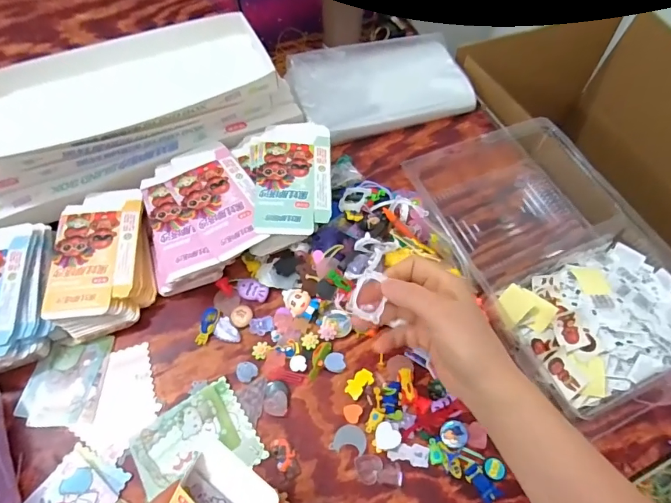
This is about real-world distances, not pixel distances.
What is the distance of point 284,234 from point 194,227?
9.5cm

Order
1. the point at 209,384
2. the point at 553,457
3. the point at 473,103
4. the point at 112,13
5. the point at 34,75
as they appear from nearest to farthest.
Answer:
the point at 553,457 → the point at 209,384 → the point at 34,75 → the point at 473,103 → the point at 112,13

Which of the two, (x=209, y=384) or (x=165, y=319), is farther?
(x=165, y=319)

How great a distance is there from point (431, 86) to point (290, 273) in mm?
354

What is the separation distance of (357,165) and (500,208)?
0.625 feet

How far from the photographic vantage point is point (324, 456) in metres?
0.397

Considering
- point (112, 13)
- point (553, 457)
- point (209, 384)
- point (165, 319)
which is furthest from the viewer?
point (112, 13)

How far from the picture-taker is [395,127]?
1.948 feet

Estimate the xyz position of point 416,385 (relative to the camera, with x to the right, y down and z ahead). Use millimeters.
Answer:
(80, 133, 427)

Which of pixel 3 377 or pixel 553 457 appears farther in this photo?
pixel 3 377

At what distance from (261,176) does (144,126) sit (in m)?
0.136

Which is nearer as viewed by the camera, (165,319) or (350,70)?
(165,319)

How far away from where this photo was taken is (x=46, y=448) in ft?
1.301

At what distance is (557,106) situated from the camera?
0.881m

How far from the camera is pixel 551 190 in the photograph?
555 millimetres

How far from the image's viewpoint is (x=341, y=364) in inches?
16.99

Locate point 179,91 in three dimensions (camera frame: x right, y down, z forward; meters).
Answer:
(-0.208, -0.214, 0.574)

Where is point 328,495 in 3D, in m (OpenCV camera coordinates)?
(-0.006, 0.217, 0.381)

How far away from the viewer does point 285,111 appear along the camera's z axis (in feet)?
1.816

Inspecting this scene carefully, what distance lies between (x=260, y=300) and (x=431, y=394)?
0.203 metres

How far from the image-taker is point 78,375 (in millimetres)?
427

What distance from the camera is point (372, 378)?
1.402 feet

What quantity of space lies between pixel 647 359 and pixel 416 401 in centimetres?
22.0
